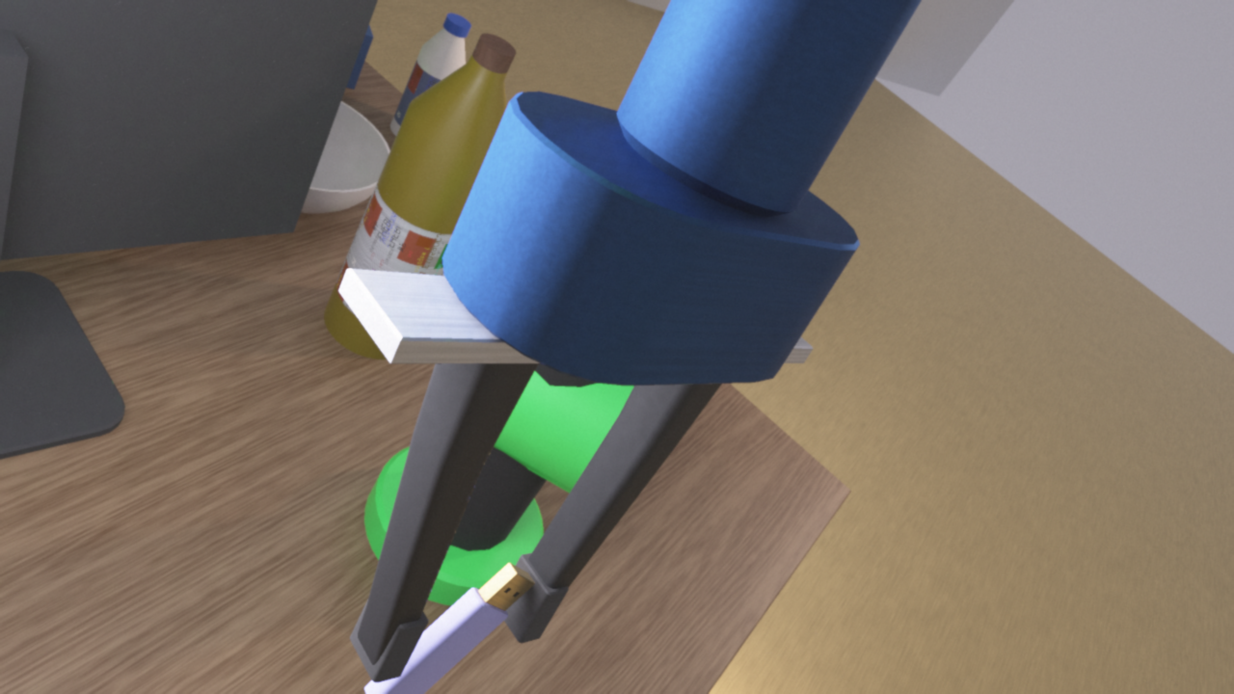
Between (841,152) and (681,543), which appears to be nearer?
(681,543)

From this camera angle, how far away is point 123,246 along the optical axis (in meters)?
0.68

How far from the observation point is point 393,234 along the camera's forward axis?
794 millimetres

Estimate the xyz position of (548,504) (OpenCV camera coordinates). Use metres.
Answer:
(-0.062, 0.142, 0.853)

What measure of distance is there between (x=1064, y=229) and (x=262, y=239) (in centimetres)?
469.0

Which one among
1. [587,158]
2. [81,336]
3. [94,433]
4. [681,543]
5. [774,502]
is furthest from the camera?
[774,502]

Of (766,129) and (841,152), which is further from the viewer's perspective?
(841,152)

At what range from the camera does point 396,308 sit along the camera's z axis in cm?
17.7

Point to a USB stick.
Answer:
[458, 632]

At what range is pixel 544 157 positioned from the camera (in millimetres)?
173

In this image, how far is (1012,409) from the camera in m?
2.98

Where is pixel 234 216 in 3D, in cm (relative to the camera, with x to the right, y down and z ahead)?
(-29.2, -10.0, 72.6)

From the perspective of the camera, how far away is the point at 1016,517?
251.7cm

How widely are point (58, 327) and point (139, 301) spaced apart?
0.08 metres

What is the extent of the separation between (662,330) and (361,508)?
61.9cm

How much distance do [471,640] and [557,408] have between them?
358 mm

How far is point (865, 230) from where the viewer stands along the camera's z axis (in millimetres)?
3461

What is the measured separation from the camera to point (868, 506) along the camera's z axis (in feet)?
7.29
